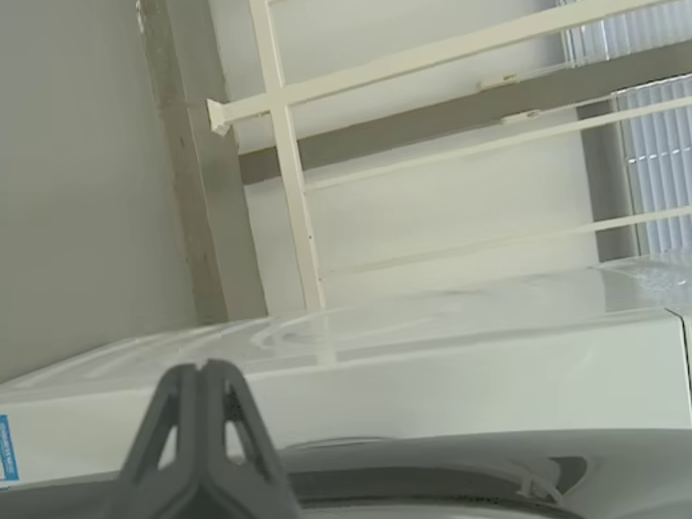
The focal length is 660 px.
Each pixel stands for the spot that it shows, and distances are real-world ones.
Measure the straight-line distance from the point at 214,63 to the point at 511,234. About 0.64 m
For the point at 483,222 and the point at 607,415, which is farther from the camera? The point at 483,222
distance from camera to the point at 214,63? About 1.21 m
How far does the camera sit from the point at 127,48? About 1.13 m
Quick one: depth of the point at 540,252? About 1.27 m
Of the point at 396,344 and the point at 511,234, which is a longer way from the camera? The point at 511,234
